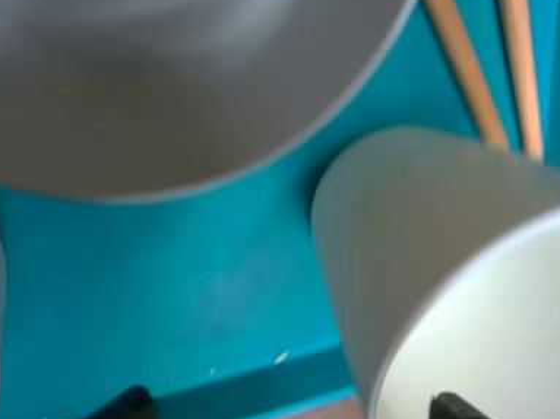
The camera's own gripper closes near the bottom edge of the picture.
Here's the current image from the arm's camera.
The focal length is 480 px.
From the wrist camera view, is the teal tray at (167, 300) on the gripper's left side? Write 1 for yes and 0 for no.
1
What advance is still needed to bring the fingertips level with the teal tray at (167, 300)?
2.7 in
